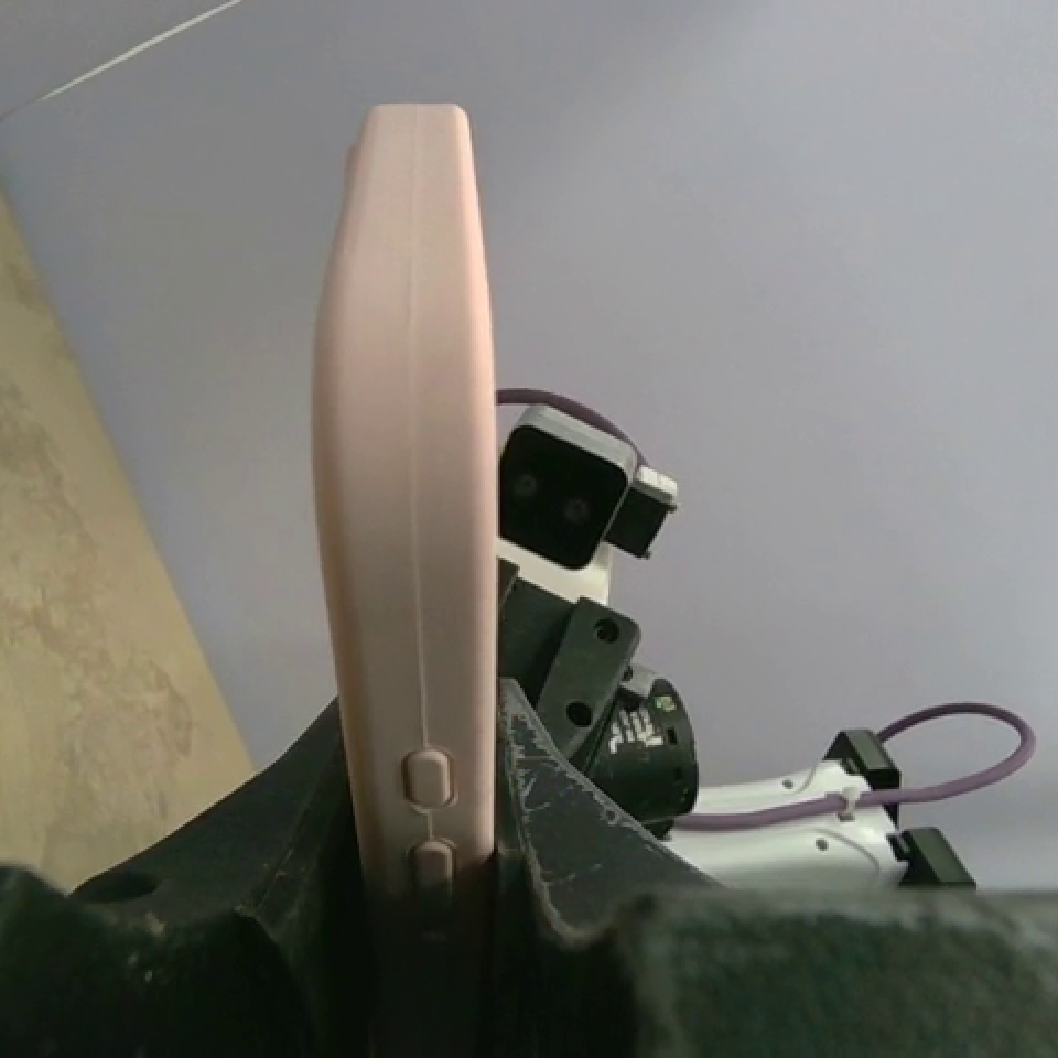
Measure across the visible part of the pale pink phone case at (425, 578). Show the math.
Physical size: about 1.4 cm
Opposite edges: (325, 580), (495, 577)
Size in pixels = sqrt((495 - 325)^2 + (580 - 577)^2) = 170 px
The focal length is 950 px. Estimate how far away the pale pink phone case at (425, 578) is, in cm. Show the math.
Depth = focal length * physical size / size in pixels = 950 * 1.4 / 170 = 7.8 cm
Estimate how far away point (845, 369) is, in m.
0.780
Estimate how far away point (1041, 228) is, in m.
0.764
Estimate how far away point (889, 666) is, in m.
0.785
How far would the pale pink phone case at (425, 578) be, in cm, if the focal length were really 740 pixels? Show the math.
Depth = focal length * physical size / size in pixels = 740 * 1.4 / 170 = 6.1 cm
